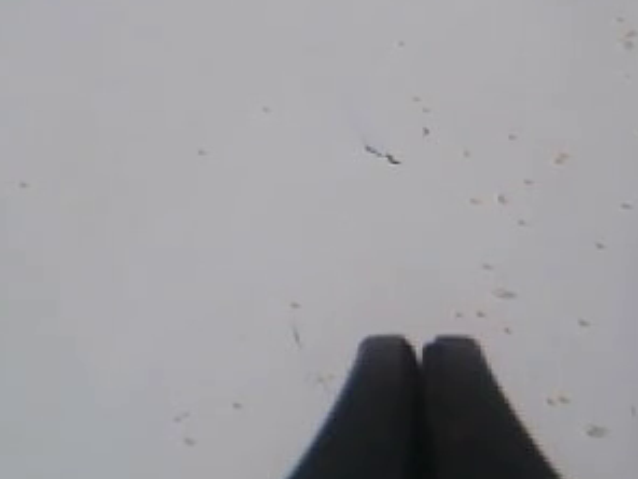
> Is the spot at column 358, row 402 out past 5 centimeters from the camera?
Yes.
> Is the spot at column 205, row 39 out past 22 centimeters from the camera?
Yes.
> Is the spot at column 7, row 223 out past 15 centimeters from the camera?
Yes.
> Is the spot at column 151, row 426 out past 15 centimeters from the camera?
Yes.
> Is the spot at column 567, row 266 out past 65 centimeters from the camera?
No.
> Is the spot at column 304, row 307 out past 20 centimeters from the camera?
Yes.
